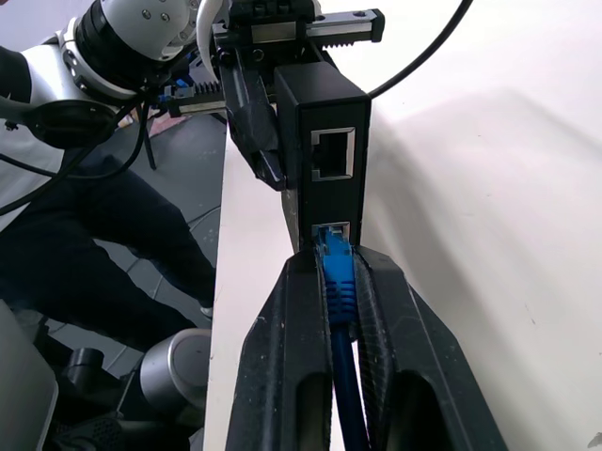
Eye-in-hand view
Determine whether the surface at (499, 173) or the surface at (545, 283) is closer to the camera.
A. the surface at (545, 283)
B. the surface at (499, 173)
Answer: A
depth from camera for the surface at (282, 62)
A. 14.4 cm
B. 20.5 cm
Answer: A
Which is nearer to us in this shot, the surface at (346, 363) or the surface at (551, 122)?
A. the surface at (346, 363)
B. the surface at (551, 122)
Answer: A
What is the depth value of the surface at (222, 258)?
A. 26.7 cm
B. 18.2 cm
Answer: A
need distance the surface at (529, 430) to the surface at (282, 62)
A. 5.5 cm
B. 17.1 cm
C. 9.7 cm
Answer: B
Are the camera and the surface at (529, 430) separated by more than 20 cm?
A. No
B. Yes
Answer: A
